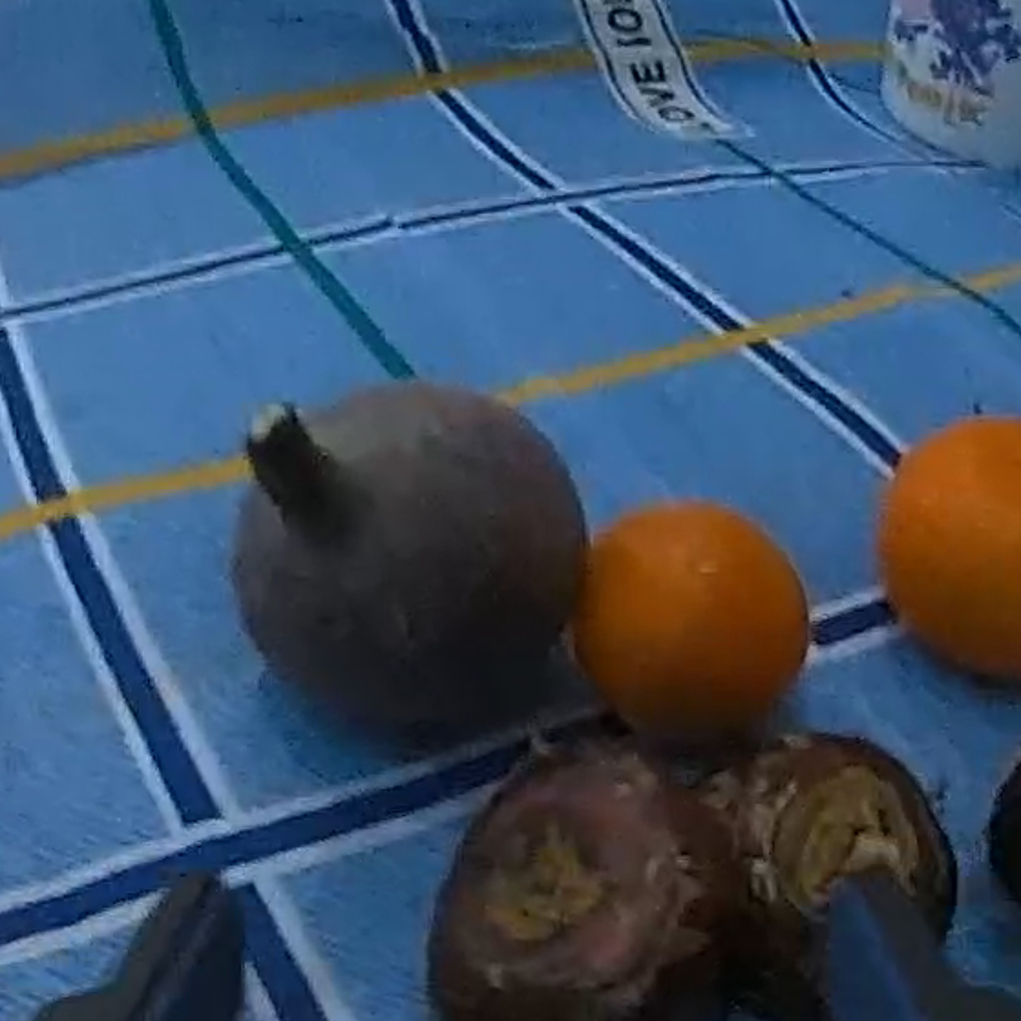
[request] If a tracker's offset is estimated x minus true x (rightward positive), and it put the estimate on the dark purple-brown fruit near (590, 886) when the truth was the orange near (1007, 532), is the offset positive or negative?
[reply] negative
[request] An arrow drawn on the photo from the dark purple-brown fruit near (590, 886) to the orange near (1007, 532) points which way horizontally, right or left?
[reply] right
